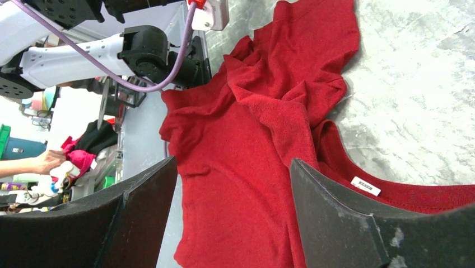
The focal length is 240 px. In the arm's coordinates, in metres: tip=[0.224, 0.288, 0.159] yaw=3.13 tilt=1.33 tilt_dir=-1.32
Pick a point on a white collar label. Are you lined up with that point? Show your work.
White collar label: pixel (366, 185)
Spot straight below the gripper: (344, 185)
Offset right in the picture ≈ 0.023 m
Offset up in the picture ≈ -0.004 m
Picture right, in the arm's axes = (cos(yaw), sin(yaw)) = (cos(3.13), sin(3.13)) = (-1.000, 0.012)
Picture up, in the arm's axes = (-sin(yaw), cos(yaw)) = (-0.012, -1.000)
Move = offset right · picture right + offset up · picture up = 0.023 · (-1.000, 0.012) + (-0.004) · (-0.012, -1.000) = (-0.023, 0.004) m
Goal = tip + move = (0.224, 0.288) + (-0.023, 0.004) = (0.201, 0.292) m
Distance to move = √((-0.023)² + 0.004²) = 0.023 m
Lined up (within 0.02 m)? 0.023 ≥ 0.02, so no
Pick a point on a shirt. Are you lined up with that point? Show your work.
Shirt: pixel (252, 138)
Spot straight below the gripper: (344, 185)
Offset right in the picture ≈ -0.126 m
Offset up in the picture ≈ 0.079 m
Picture right, in the arm's axes = (cos(yaw), sin(yaw)) = (cos(3.13), sin(3.13)) = (-1.000, 0.012)
Picture up, in the arm's axes = (-sin(yaw), cos(yaw)) = (-0.012, -1.000)
Move = offset right · picture right + offset up · picture up = -0.126 · (-1.000, 0.012) + 0.079 · (-0.012, -1.000) = (0.125, -0.081) m
Goal = tip + move = (0.224, 0.288) + (0.125, -0.081) = (0.349, 0.207) m
Distance to move = √(0.125² + (-0.081)²) = 0.149 m
Lined up (within 0.02 m)? 0.149 ≥ 0.02, so no
